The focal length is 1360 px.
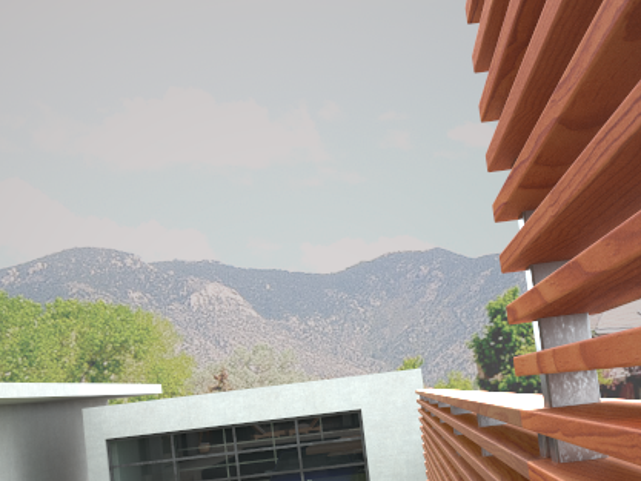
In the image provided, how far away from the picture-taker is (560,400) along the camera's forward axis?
2.13 meters

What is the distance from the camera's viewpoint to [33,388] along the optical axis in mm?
23602

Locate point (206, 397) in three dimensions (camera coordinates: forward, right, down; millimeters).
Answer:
(26946, -2262, 3114)

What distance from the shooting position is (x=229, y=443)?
2698 centimetres

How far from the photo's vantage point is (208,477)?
26.9 meters

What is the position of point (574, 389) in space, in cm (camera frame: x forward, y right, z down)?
(213, 39, 23)

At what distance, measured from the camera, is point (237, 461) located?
1059 inches

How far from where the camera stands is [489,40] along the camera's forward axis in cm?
209

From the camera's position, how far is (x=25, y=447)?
92.1 feet

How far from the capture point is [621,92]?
130 centimetres

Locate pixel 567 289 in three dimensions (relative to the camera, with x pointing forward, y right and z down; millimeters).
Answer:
(1485, 269, 54)

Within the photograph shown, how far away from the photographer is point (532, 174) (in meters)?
1.76
